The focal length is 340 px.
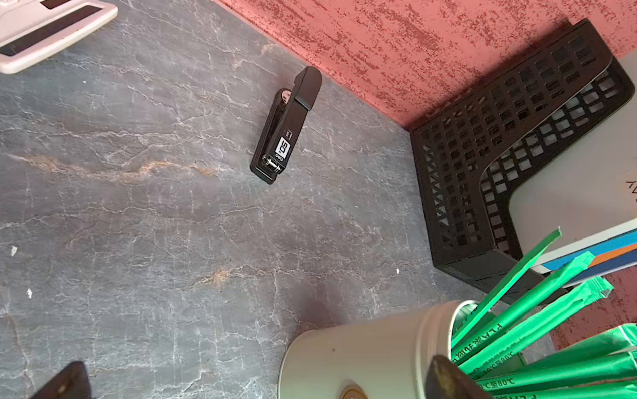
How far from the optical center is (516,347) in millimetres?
266

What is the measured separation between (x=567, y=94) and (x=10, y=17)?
0.626m

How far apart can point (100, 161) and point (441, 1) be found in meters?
0.491

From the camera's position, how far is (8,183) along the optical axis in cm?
20.2

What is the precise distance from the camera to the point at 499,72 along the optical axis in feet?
2.034

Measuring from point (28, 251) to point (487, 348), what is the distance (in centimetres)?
32.1

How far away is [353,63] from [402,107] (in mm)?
144

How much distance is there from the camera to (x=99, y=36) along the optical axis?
0.959ft

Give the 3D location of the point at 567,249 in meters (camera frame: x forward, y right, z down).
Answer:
(0.527, 0.324, 0.060)

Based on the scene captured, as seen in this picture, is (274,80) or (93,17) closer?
(93,17)

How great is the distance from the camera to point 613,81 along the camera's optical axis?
0.548m

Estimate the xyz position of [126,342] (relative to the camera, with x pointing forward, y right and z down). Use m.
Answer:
(0.225, -0.137, 0.096)

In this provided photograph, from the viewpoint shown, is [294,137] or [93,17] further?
[294,137]

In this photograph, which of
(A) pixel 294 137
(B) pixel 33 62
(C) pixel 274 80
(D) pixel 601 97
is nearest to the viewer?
(B) pixel 33 62

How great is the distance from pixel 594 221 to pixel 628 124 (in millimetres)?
129

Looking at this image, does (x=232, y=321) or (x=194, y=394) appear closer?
(x=194, y=394)

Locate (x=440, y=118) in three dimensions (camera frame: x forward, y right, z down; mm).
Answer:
(646, 209, -136)

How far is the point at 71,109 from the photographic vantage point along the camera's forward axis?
0.250 meters

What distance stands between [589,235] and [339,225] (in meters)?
0.319

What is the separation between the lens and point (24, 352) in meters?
0.182

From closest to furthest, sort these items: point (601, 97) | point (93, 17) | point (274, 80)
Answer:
1. point (93, 17)
2. point (274, 80)
3. point (601, 97)

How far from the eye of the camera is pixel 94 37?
0.287m

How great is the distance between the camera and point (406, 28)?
53.7 cm
